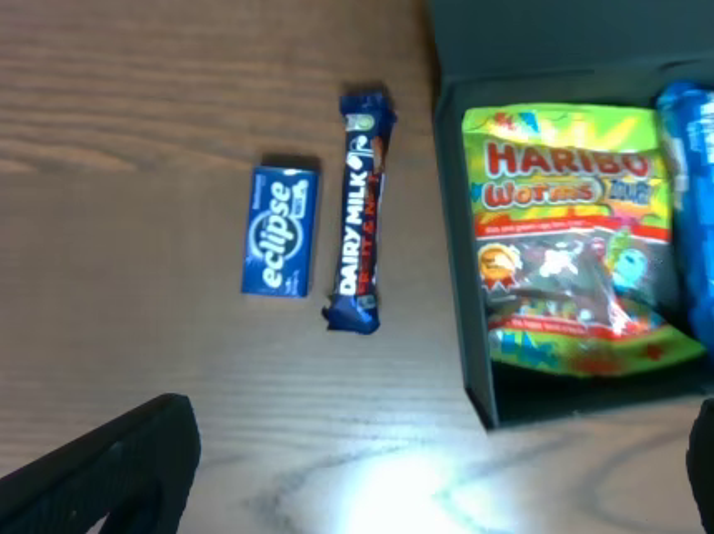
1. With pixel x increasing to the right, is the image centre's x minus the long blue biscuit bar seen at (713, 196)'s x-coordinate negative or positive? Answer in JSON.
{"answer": "negative"}
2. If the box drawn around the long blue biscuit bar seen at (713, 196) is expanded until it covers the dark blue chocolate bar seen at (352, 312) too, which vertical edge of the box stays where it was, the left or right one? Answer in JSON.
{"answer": "right"}
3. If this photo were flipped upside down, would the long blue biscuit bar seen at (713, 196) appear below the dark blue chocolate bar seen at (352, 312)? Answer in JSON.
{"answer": "yes"}
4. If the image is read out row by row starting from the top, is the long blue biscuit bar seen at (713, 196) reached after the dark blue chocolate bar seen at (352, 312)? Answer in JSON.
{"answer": "no"}
